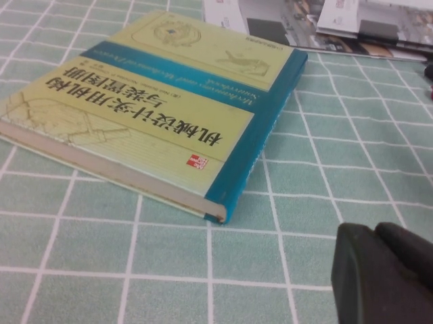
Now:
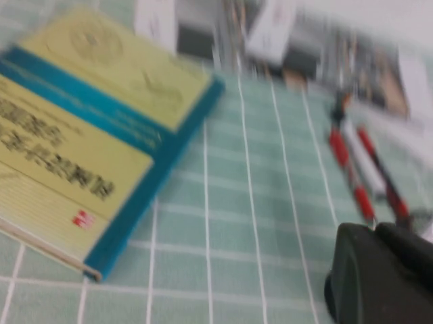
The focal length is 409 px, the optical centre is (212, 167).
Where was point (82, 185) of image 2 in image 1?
[190, 136]
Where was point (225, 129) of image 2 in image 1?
[317, 95]
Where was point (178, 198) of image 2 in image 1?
[286, 152]
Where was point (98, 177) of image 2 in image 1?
[204, 129]
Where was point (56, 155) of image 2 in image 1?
[160, 114]
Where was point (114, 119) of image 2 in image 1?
[207, 84]
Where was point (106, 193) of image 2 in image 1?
[214, 141]
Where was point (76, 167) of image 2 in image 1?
[181, 122]
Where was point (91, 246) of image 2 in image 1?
[210, 184]
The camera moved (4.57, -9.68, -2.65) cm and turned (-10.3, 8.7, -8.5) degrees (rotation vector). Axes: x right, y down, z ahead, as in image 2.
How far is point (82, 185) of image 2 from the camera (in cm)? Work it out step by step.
Match in image 1: (190, 136)
Lens distortion: small
Without the rotation = (190, 136) rotated by (10.3, -8.7, 8.5) degrees = (136, 51)
Parallax in y = 51 - 185 = -134 px
Pixels from centre = 51 - 167 = -116 px
Depth = (focal length * move down - pixels from centre * move ahead) / parallax = (409 * (-9.68) - (-116) * (-2.65)) / (-134) = (-3959.12 - 307.4) / (-134) = -4266.52 / (-134) = 31.8 cm
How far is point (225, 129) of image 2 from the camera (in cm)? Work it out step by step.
Match in image 1: (317, 95)
Lens distortion: small
Without the rotation = (317, 95) rotated by (10.3, -8.7, 8.5) degrees = (271, 32)
Parallax in y = 32 - 129 = -97 px
Pixels from centre = 32 - 167 = -135 px
Depth = (focal length * move down - pixels from centre * move ahead) / parallax = (409 * (-9.68) - (-135) * (-2.65)) / (-97) = (-3959.12 - 357.75) / (-97) = -4316.87 / (-97) = 44.5 cm
